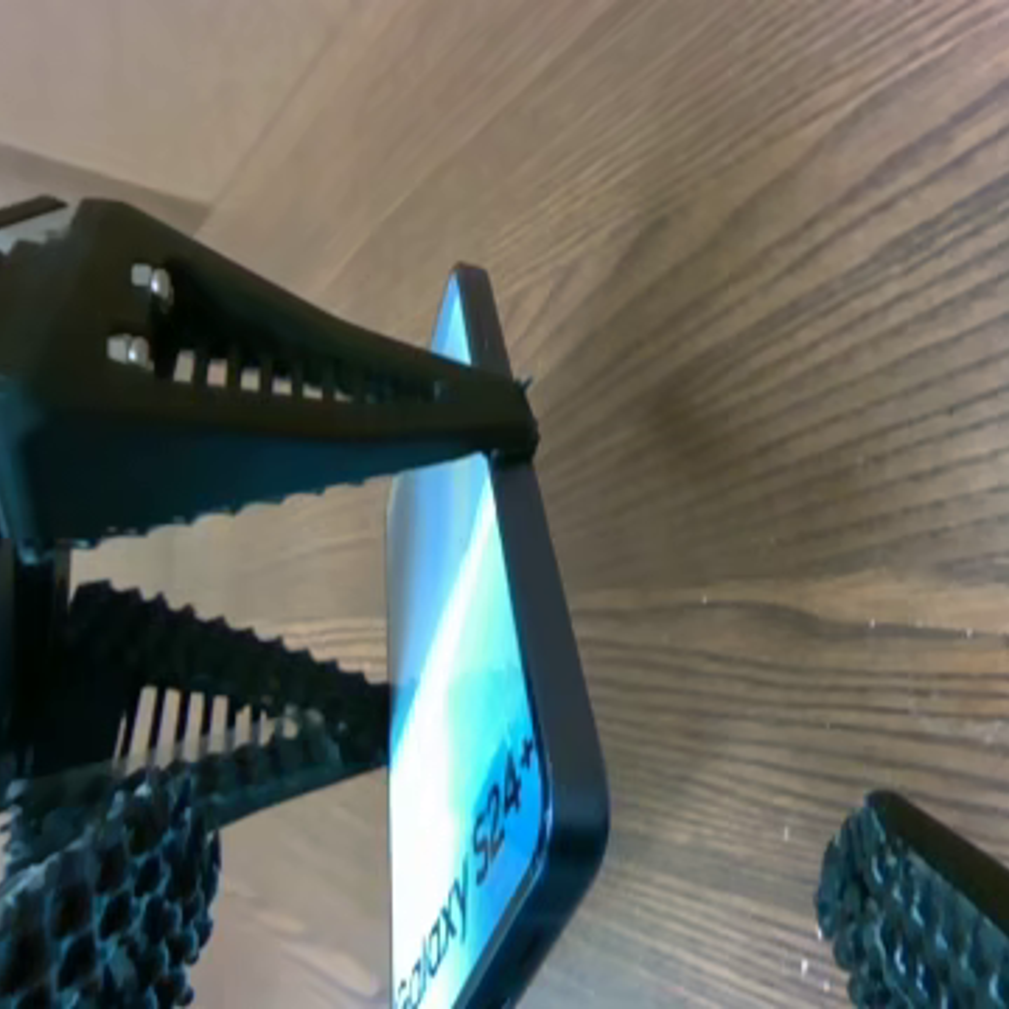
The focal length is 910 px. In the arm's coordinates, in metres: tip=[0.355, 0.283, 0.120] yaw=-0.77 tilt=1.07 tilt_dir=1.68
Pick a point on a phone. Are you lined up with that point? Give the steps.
Phone: at (497, 766)
Spot straight below the gripper: (566, 831)
Gap right in the image ≈ -0.020 m
Gap up in the image ≈ 0.005 m
Image right, in the arm's axes = (cos(yaw), sin(yaw)) = (cos(-0.77), sin(-0.77)) = (0.718, -0.696)
Image up, in the arm's axes = (-sin(yaw), cos(yaw)) = (0.696, 0.718)
Move = gap right × image right + gap up × image up = -0.020 × (0.718, -0.696) + 0.005 × (0.696, 0.718) = (-0.011, 0.018) m
Goal = tip + move = (0.355, 0.283) + (-0.011, 0.018) = (0.344, 0.301) m
Length of the move = √((-0.011)² + 0.018²) = 0.021 m
Lined up (within 0.02 m)? 0.021 ≥ 0.02, so no
